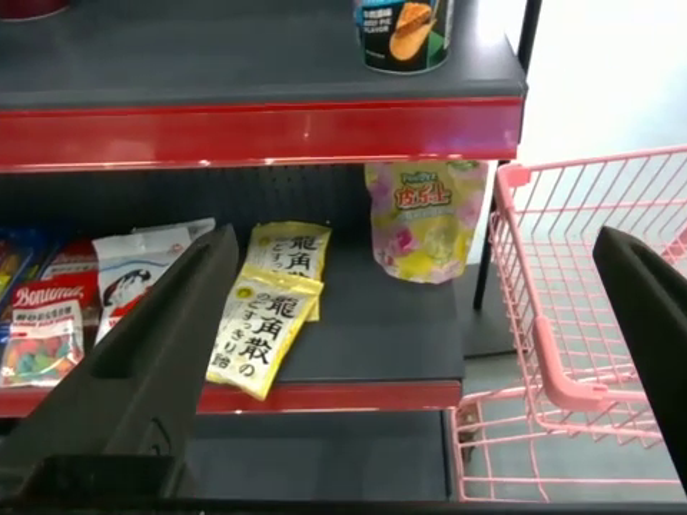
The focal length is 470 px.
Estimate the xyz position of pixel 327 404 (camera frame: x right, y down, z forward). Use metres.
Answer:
(-0.021, 0.199, 0.636)

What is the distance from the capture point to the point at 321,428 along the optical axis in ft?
3.21

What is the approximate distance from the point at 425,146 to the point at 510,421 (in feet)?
2.74

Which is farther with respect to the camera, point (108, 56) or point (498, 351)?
point (498, 351)

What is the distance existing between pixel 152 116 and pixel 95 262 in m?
0.54

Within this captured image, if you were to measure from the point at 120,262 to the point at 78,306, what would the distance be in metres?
0.08

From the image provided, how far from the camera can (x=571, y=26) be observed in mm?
2286

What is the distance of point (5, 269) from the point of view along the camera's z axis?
0.76 m

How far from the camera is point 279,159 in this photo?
31.9cm

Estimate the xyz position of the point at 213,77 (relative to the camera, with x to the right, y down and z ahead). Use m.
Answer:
(-0.088, -0.122, 0.327)

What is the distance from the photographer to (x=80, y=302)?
69.0 cm

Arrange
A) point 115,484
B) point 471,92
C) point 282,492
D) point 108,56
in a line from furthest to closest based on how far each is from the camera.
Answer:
point 282,492
point 108,56
point 471,92
point 115,484

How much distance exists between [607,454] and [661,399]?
3.674ft

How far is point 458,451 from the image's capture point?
926 millimetres

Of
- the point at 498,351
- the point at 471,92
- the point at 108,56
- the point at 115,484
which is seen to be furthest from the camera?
the point at 498,351

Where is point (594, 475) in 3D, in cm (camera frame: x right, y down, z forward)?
(54.1, 47.2, 97.1)

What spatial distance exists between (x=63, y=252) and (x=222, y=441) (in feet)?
1.57

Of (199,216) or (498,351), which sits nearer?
(199,216)

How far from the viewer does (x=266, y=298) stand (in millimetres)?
704

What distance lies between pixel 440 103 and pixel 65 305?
0.62m

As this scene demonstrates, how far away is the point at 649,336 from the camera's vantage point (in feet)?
0.31

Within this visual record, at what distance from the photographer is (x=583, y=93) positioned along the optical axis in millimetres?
1937
